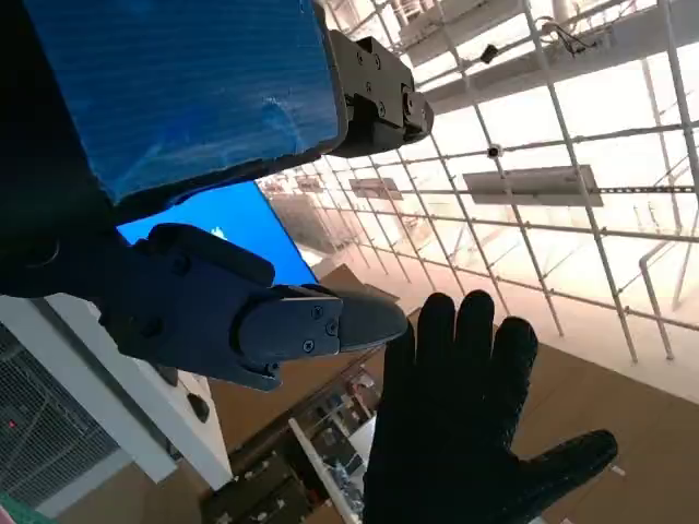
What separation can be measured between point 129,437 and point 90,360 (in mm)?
193

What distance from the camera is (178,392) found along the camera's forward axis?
1078 mm

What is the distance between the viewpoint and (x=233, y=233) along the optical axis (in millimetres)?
1200

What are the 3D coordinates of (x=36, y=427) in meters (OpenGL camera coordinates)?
(-0.850, -0.444, -1.157)

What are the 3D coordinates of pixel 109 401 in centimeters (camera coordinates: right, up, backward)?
(-51.7, -29.6, -92.2)

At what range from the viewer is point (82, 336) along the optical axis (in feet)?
2.876

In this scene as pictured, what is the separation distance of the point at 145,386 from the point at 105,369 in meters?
0.100

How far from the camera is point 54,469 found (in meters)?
1.165

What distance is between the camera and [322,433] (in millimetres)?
3064

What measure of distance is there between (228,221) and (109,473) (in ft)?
2.617

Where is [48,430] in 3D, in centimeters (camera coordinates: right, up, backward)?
(-82.2, -45.6, -116.4)

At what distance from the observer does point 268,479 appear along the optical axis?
247.8 centimetres

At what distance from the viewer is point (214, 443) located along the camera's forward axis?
1.067 metres

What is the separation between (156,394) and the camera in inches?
37.12

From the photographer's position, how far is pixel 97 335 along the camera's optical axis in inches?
34.84
